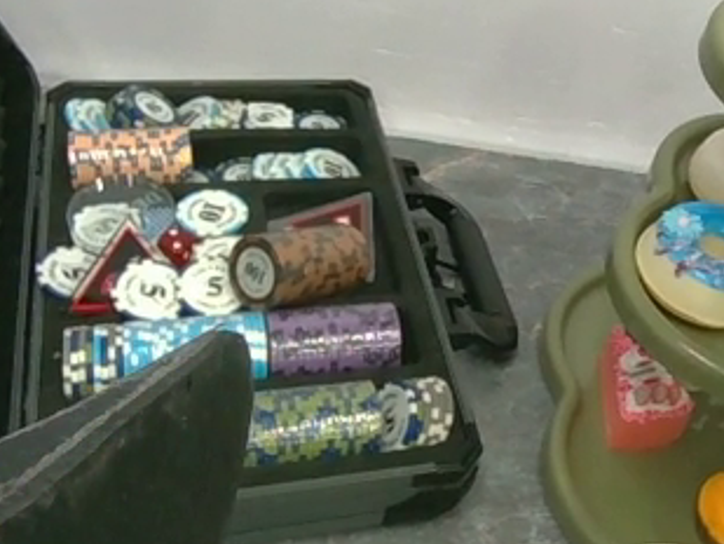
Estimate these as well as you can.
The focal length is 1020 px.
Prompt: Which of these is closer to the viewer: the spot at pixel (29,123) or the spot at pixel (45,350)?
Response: The spot at pixel (45,350).

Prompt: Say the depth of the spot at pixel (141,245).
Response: 578 millimetres.

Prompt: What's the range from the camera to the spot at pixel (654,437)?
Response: 558 millimetres.

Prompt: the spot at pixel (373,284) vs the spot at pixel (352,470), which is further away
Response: The spot at pixel (373,284).

